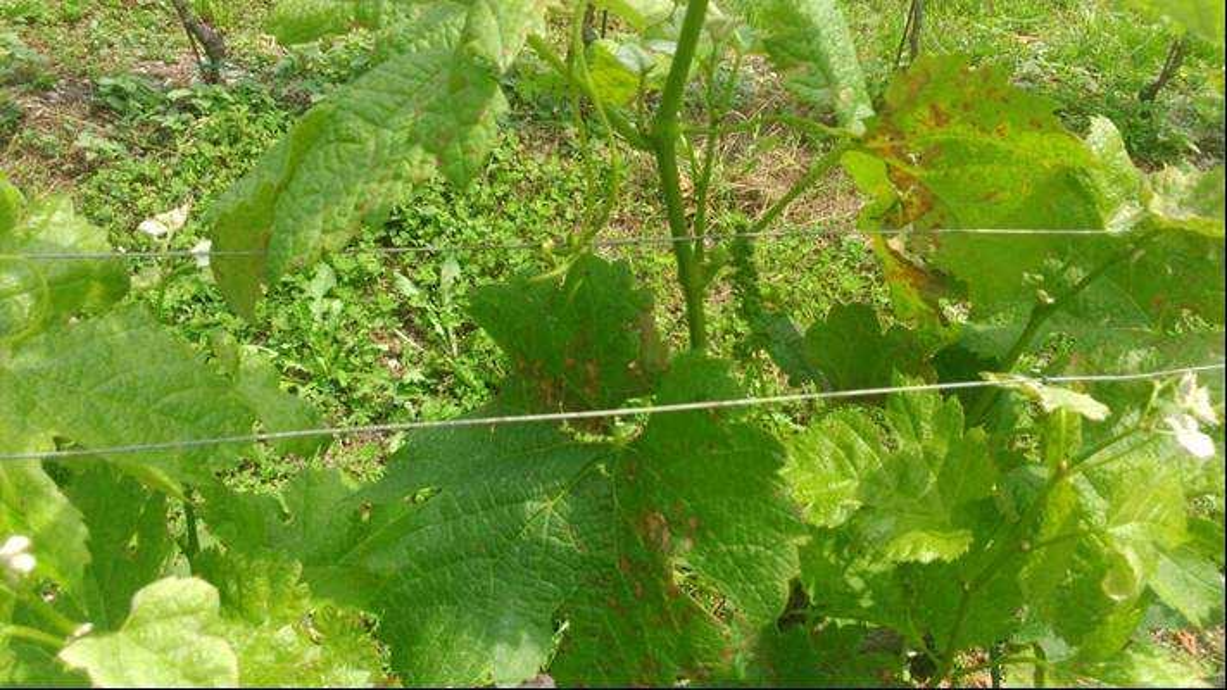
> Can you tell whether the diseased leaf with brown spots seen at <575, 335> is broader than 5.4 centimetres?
Yes.
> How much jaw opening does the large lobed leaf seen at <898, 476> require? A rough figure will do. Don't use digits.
Eight centimetres.
